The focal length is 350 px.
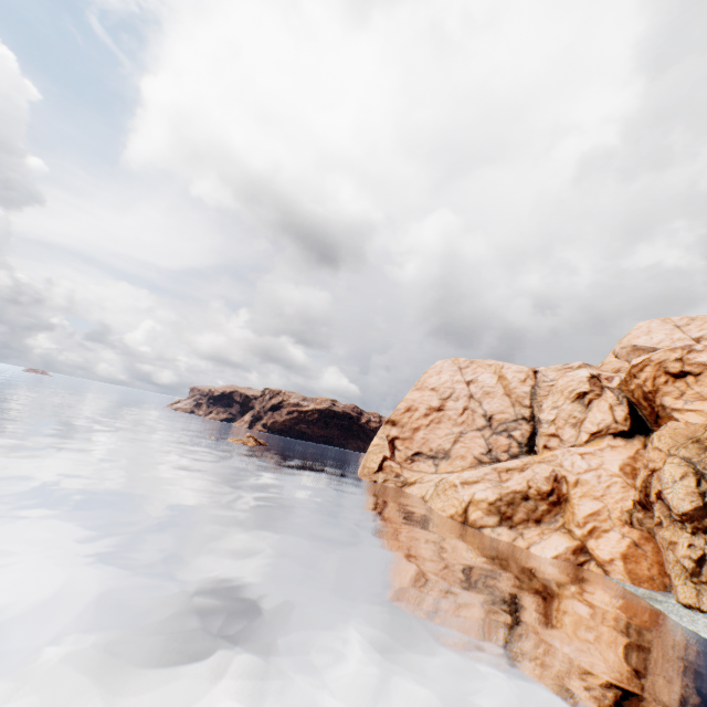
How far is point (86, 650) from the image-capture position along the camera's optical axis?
11.0 meters

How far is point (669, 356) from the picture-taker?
42.9 metres

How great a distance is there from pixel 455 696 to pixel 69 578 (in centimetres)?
1570

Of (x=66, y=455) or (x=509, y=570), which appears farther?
(x=66, y=455)

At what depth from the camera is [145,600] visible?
14.1 metres

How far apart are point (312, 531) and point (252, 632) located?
44.5 ft

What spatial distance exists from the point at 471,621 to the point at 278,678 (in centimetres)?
1096

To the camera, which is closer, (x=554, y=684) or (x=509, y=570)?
(x=554, y=684)

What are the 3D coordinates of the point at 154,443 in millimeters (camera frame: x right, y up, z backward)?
(-29490, -13315, -52281)

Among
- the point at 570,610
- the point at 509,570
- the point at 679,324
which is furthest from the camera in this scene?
the point at 679,324

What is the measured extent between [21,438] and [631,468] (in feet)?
219

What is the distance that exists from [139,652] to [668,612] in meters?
32.9

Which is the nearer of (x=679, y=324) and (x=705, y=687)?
(x=705, y=687)

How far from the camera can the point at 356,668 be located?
41.6ft

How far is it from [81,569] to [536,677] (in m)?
19.6

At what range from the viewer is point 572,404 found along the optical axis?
166 ft

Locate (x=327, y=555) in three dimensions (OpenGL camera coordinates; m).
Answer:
(-1.68, -13.02, -22.83)

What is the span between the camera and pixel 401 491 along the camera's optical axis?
54.7 metres

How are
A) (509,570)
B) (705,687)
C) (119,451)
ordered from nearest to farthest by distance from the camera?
(705,687), (509,570), (119,451)

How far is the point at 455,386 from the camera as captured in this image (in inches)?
2921

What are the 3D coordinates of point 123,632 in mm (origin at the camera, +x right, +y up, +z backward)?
(-7900, -9567, -12125)

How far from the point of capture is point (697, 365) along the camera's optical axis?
135 feet

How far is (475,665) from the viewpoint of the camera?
14281 millimetres
